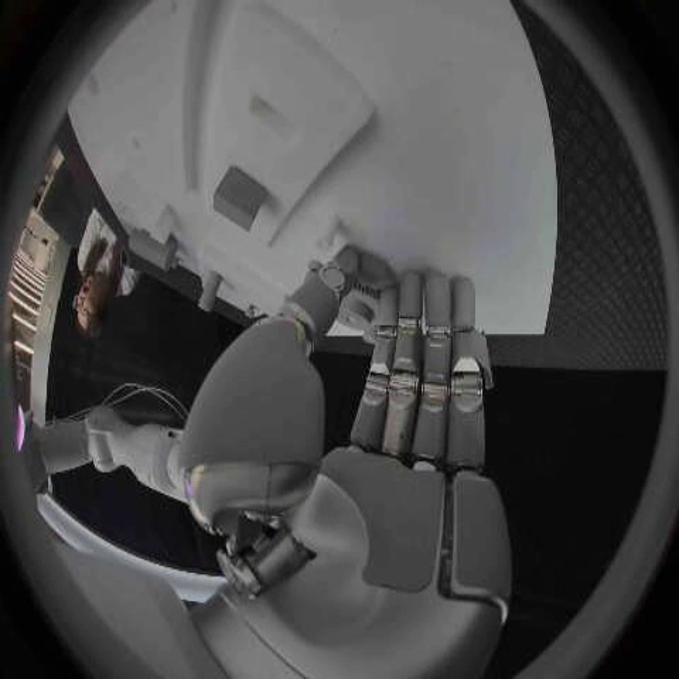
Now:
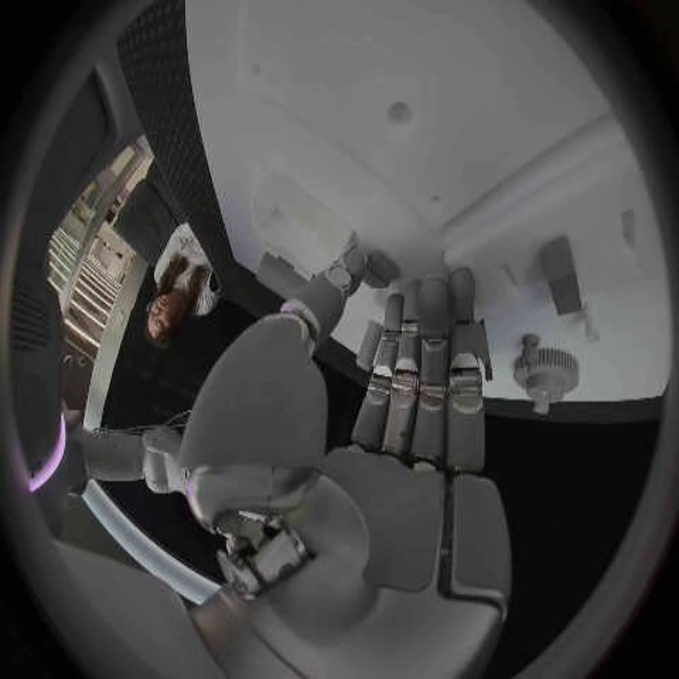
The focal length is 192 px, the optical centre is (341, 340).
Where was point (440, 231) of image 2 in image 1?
[200, 195]
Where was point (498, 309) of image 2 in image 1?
[262, 241]
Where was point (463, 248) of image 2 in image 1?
[211, 203]
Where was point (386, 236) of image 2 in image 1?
[184, 206]
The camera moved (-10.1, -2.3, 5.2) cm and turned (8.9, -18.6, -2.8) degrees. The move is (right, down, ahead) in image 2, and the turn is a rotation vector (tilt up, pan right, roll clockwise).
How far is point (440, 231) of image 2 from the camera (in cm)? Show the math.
Match in image 1: (200, 195)
Lens distortion: too large to triangulate
Depth ≈ 7.9 cm
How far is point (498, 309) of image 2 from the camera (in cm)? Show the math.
Match in image 1: (262, 241)
Lens distortion: too large to triangulate
Depth ≈ 8.8 cm
